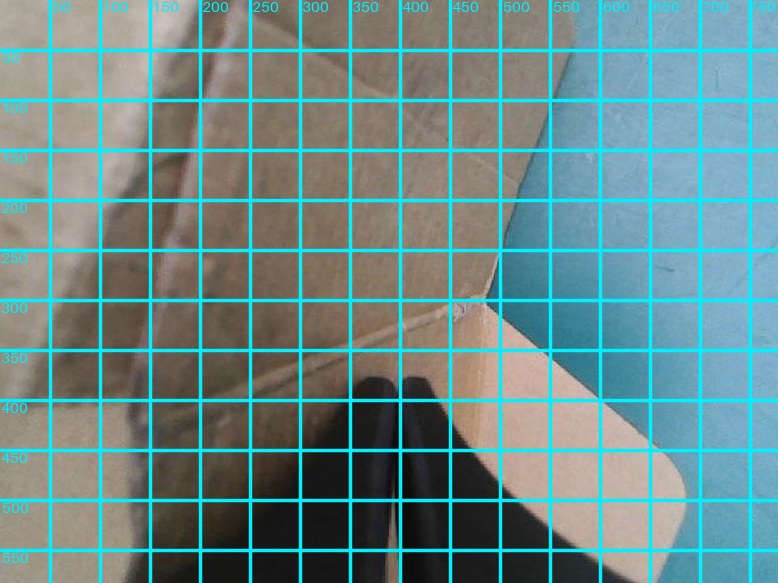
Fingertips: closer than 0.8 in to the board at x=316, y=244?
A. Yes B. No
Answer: B
